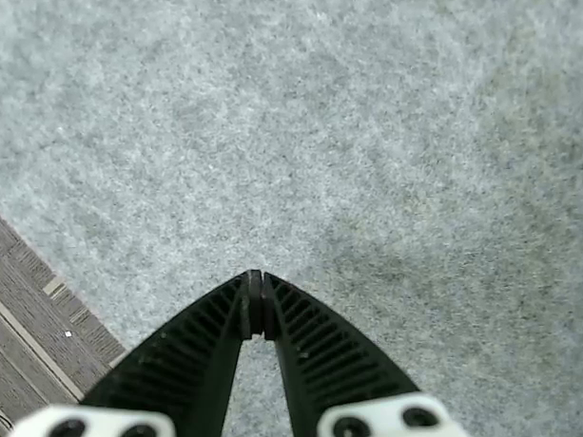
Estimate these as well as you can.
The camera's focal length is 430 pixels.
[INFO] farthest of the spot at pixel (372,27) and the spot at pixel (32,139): The spot at pixel (32,139).
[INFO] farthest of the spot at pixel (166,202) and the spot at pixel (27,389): The spot at pixel (27,389).
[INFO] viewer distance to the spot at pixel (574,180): 14 cm.
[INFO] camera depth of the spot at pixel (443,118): 14 cm.
